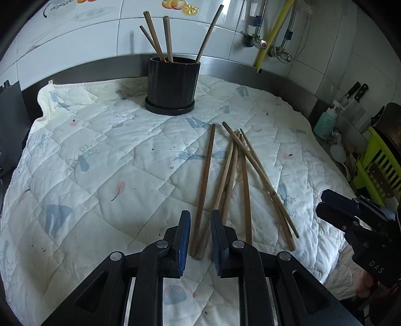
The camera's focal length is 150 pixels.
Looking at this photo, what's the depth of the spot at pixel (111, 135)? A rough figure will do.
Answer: roughly 23 cm
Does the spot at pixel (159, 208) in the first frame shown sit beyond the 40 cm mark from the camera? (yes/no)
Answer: no
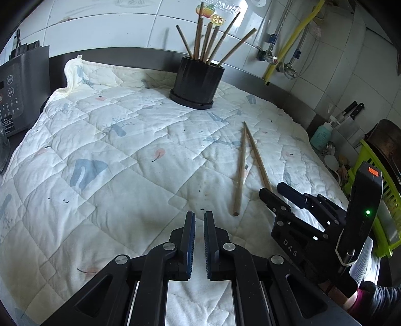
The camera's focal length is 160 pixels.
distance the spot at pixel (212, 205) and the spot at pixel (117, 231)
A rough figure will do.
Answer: roughly 10 cm
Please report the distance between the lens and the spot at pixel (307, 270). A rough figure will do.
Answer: roughly 9 cm
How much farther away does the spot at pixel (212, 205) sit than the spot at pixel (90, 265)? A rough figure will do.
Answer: roughly 9 cm
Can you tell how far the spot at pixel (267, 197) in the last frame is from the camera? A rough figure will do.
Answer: roughly 19 cm
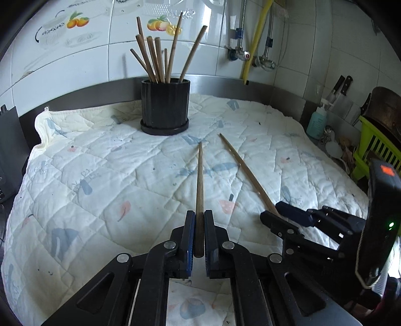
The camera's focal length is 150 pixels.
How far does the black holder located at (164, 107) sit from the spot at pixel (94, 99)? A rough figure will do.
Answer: roughly 21 cm
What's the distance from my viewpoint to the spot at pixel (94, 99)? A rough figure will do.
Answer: roughly 29 cm
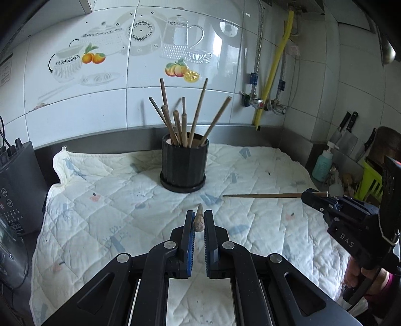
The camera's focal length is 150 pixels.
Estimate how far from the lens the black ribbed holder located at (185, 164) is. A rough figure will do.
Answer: roughly 32 cm
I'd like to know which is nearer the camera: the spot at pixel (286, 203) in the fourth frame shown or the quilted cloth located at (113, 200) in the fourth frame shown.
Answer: the quilted cloth located at (113, 200) in the fourth frame shown
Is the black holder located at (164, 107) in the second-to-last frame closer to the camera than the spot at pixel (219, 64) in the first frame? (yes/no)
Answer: yes
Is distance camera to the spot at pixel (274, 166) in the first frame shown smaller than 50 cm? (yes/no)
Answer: yes
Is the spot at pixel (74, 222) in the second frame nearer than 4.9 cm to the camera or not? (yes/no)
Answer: no
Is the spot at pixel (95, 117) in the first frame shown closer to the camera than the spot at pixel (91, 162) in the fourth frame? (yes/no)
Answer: yes
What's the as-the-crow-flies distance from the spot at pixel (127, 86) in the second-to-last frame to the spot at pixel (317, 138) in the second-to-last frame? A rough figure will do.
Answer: roughly 66 cm
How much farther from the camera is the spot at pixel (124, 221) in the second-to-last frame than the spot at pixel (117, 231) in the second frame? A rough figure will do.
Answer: 4 cm
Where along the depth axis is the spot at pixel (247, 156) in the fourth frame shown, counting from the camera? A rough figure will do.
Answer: roughly 52 cm
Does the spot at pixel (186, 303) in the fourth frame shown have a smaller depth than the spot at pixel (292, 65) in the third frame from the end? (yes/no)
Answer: yes
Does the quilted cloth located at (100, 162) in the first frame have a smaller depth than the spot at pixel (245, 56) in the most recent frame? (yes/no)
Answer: yes
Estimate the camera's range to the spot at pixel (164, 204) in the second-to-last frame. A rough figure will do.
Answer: roughly 18 cm
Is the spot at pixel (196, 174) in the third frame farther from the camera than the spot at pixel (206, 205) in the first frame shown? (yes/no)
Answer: yes
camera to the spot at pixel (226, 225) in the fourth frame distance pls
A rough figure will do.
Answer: roughly 28 cm
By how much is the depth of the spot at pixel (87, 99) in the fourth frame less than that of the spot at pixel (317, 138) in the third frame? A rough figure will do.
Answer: 18 cm
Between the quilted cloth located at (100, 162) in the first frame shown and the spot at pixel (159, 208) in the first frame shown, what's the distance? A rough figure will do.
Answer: roughly 11 cm
